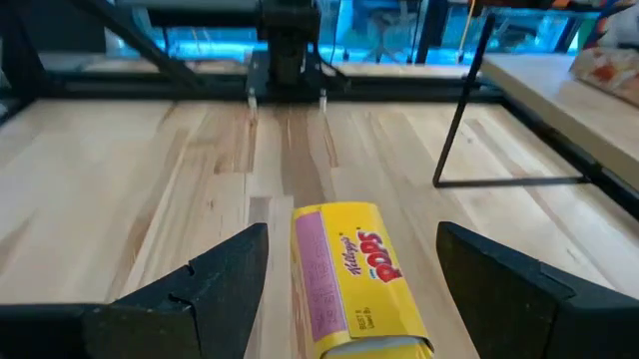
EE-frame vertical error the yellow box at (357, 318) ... down by 0.023 m
